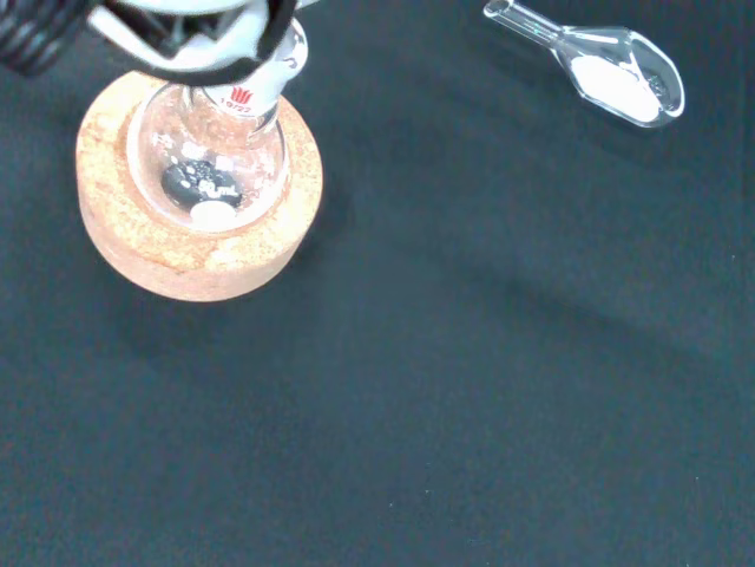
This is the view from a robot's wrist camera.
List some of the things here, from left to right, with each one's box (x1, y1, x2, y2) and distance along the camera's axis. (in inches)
cork ring stand: [76, 72, 323, 301], 8.7 in
round-bottom glass flask: [126, 20, 307, 233], 8.8 in
glass weighing funnel: [484, 0, 685, 128], 13.6 in
white powder: [571, 56, 661, 123], 13.7 in

